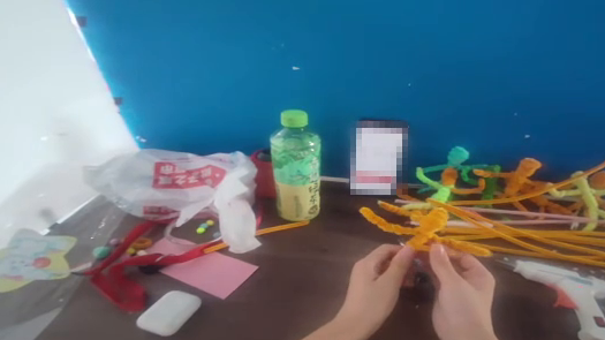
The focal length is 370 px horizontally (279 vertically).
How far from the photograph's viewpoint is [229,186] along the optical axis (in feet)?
1.529

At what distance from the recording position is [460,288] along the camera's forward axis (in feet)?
1.026

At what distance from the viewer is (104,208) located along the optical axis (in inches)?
20.03

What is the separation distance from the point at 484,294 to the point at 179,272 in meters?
0.344

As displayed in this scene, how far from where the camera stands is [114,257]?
18.68 inches

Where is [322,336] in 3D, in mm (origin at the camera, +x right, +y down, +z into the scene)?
(17, 188, 301)

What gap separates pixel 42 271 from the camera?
0.430m

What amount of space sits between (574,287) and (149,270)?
507 millimetres

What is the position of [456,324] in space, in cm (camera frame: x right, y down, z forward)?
(13.5, 18.0, 29.7)

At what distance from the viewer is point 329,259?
45.5cm

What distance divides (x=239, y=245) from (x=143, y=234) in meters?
0.166

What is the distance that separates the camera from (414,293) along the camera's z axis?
15.28 inches

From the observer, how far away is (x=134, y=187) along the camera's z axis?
54.0 cm

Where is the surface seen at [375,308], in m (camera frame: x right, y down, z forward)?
(0.067, 0.168, 0.319)

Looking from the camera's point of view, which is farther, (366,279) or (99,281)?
(99,281)

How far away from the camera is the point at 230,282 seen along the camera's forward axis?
0.434m

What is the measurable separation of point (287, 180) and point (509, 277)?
0.321 meters

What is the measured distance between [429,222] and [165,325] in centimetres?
29.3

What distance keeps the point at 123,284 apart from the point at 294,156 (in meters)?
0.274
